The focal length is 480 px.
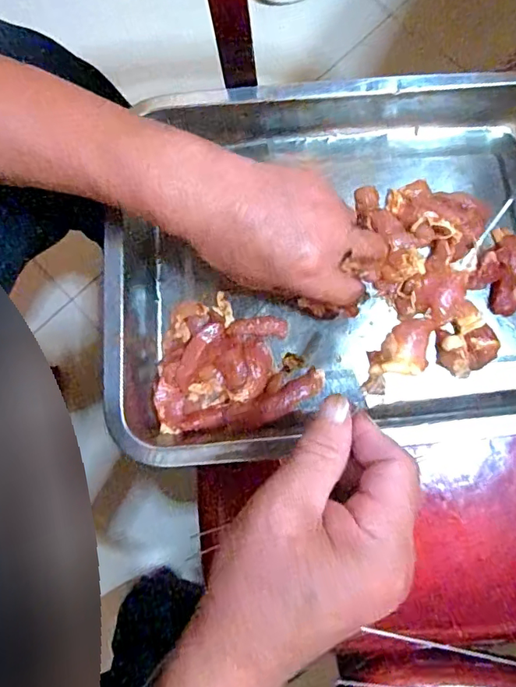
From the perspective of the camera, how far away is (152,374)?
0.360 m

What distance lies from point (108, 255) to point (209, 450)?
0.483ft

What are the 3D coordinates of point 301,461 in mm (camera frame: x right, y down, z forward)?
(20, 50, 221)

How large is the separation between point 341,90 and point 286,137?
0.056m

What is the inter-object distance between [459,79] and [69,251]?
66.2 cm

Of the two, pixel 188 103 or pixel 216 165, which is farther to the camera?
pixel 188 103

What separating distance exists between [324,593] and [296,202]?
19.1 cm

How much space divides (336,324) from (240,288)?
0.076 meters

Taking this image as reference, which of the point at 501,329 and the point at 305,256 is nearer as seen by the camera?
the point at 305,256

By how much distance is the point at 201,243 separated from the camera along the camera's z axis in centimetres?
28.0

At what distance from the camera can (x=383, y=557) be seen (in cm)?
20.0

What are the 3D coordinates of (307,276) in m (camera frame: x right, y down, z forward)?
(0.029, -0.040, 0.275)

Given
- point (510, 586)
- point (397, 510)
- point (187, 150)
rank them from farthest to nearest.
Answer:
point (510, 586) → point (187, 150) → point (397, 510)

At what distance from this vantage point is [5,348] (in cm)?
41.1

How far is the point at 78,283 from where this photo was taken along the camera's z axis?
0.821m

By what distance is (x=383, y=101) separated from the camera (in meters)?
0.346

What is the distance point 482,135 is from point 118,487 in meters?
0.696

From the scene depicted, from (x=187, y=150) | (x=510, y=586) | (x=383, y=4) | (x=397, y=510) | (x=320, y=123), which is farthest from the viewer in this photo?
(x=383, y=4)

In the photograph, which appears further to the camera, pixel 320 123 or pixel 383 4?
pixel 383 4

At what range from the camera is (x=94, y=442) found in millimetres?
796

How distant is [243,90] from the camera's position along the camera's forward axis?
1.120 feet

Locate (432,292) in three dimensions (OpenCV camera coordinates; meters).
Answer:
(0.087, -0.026, 0.231)

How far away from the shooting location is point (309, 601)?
0.653 ft
